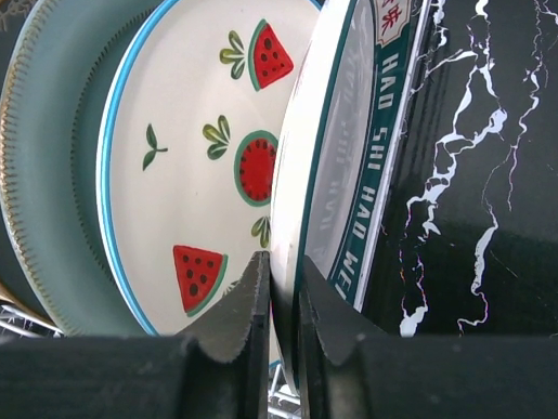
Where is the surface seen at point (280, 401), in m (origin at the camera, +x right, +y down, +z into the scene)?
(0.001, 0.134, 0.296)

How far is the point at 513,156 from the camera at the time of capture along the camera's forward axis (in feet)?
0.978

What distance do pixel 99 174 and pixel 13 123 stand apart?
0.105 ft

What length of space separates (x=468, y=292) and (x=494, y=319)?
0.023 metres

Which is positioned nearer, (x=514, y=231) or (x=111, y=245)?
(x=111, y=245)

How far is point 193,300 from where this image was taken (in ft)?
0.659

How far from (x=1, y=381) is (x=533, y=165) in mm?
330

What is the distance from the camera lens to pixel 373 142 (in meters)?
0.213

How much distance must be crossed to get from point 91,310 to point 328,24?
138mm

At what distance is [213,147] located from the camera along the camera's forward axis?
0.204m

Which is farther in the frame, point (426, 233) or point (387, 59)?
point (426, 233)

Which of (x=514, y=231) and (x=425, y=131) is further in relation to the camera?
(x=425, y=131)

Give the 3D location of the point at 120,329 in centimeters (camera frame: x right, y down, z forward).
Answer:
(-6.7, 5.1, 18.1)

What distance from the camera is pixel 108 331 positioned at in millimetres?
176

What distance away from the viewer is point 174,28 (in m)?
0.169

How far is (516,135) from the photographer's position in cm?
30.2

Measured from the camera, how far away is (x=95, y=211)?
16.8 centimetres

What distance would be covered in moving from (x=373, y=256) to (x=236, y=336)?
0.792 ft

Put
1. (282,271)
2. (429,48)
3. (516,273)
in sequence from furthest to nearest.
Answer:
(429,48), (516,273), (282,271)

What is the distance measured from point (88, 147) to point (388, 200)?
0.720ft

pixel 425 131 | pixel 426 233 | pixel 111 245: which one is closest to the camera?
pixel 111 245

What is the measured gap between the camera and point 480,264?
0.927 feet

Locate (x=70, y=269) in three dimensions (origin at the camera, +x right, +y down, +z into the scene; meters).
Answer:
(-0.079, 0.023, 0.163)
